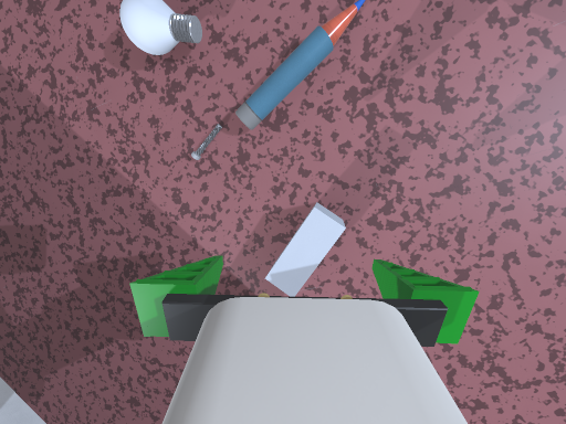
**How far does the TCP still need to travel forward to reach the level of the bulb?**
Around 0.080 meters

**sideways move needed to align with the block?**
Right: 0.007 meters

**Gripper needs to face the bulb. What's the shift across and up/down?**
Left: 0.100 meters, then up: 0.145 meters

